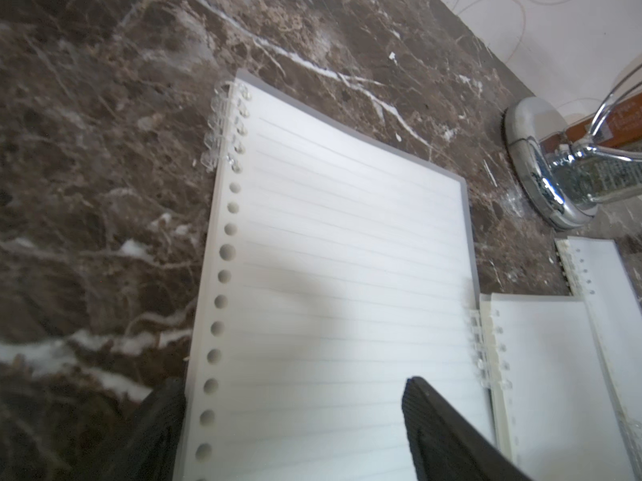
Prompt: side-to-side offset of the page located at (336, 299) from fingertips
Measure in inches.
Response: 0.9 right

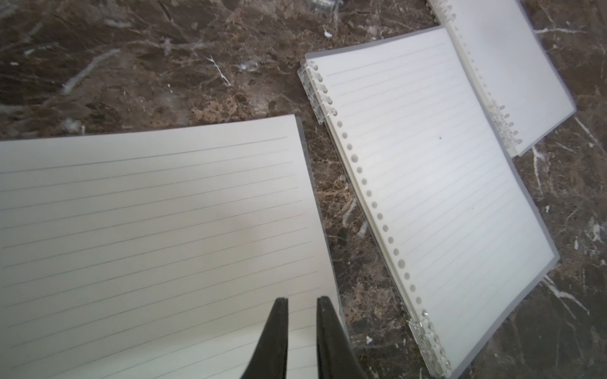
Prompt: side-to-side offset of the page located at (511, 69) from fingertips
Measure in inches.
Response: 9.9 right

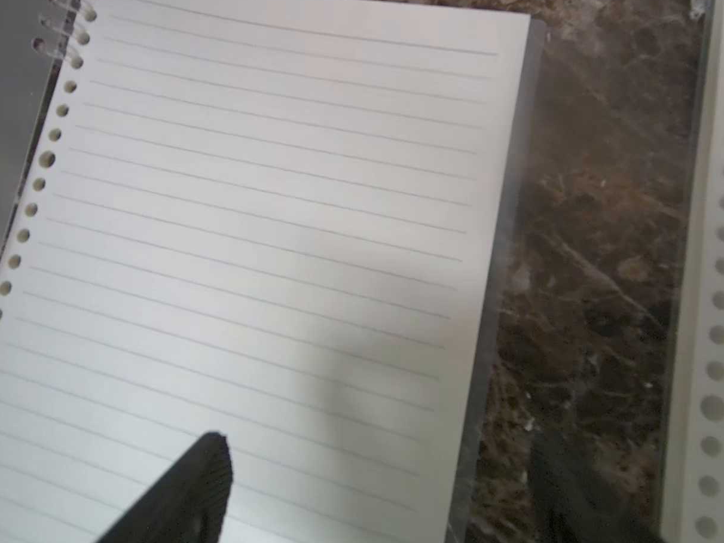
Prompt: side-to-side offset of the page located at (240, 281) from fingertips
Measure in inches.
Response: 2.0 left

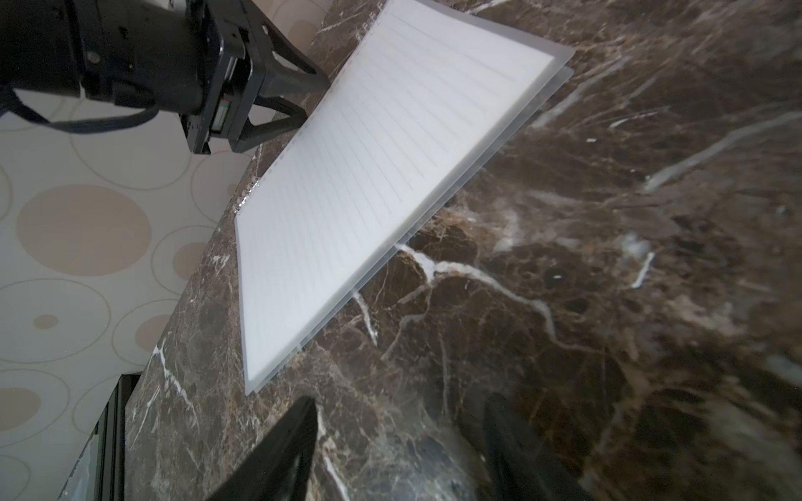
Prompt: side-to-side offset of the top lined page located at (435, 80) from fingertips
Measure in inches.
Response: 0.9 right

